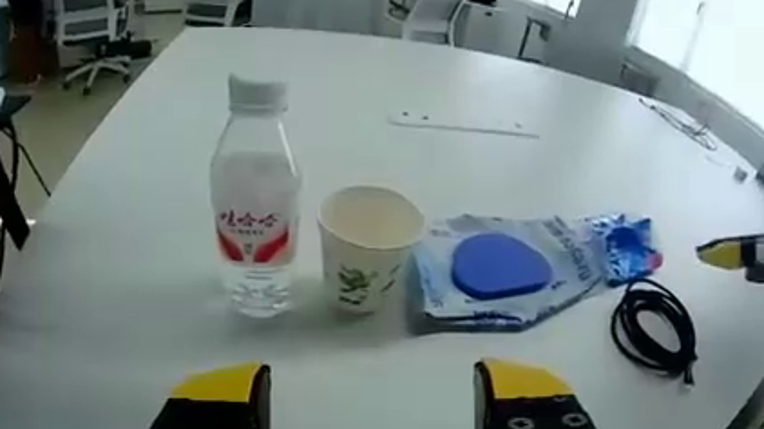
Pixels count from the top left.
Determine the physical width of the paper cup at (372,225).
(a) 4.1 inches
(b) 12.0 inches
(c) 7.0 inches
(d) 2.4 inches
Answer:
(d)
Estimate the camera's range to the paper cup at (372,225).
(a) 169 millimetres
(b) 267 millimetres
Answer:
(b)
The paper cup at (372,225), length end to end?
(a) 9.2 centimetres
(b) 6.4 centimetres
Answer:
(a)
